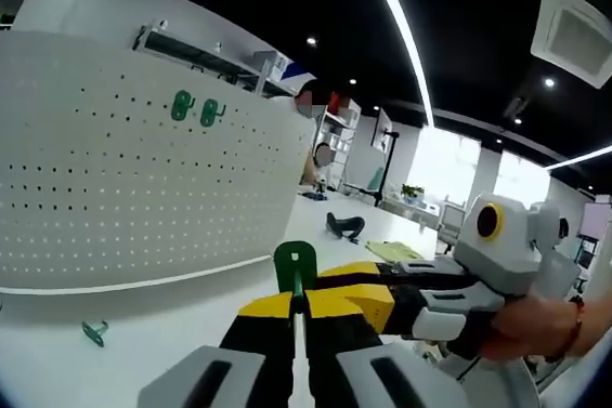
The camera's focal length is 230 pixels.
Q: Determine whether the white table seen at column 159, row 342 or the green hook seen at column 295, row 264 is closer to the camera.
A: The nearer one is the green hook.
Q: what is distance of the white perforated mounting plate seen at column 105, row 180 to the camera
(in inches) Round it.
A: The depth is 9 inches.
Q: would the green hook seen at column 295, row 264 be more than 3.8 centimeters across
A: nope
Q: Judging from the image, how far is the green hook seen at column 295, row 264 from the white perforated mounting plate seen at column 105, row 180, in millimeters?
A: Roughly 283 millimeters.
